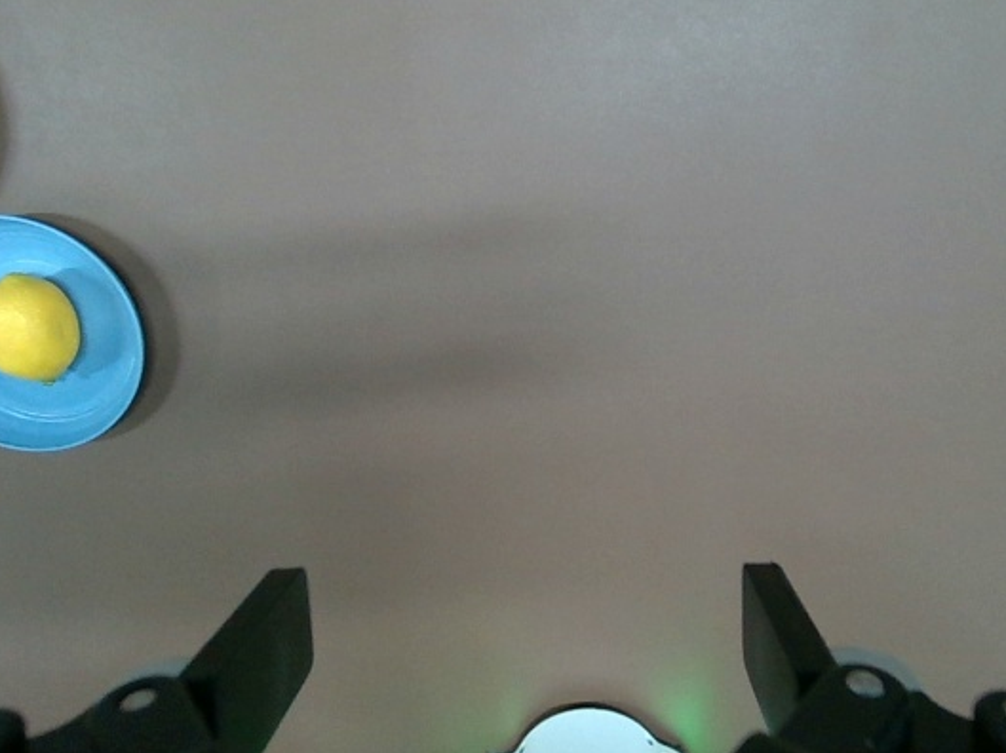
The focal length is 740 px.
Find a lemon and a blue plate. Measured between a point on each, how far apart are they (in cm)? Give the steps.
Lemon: pixel (25, 322), depth ≈ 54.8 cm
Blue plate: pixel (16, 413), depth ≈ 60.9 cm
Gap in the image plane ≈ 9.4 cm
Depth gap = 60.9 - 54.8 = 6.1 cm
Distance = √(gap in the image plane² + depth gap²) = √(9.4² + 6.1²) = 11.2 cm
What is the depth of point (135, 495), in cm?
64.4
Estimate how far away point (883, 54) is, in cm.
55.1
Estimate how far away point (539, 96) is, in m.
0.560
